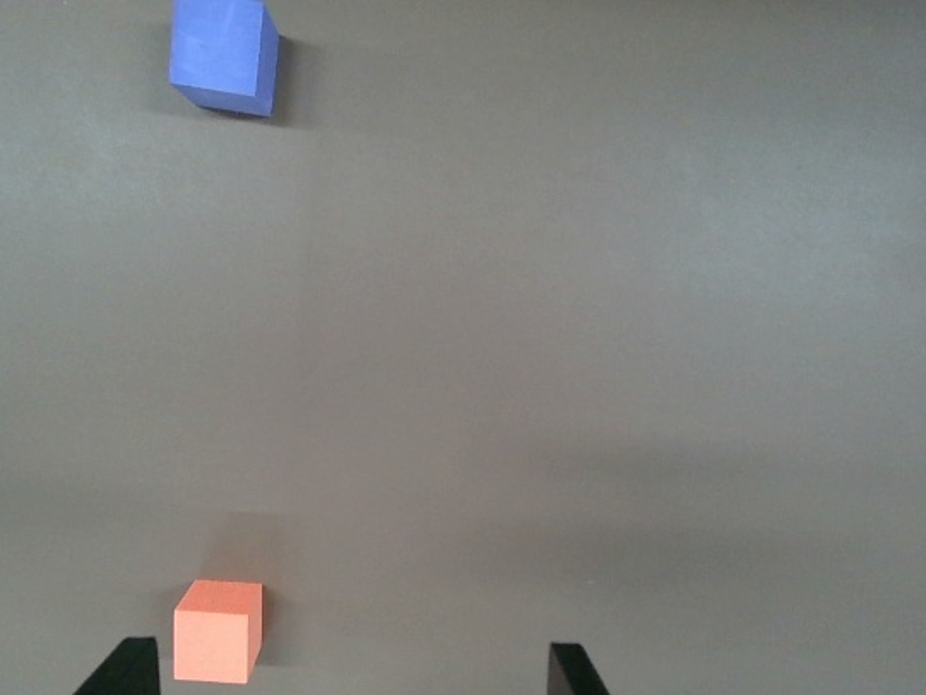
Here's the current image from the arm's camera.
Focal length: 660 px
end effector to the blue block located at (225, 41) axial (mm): 317
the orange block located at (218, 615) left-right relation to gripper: left
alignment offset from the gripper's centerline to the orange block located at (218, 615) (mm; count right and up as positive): (-136, -147)
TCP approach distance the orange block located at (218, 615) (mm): 360
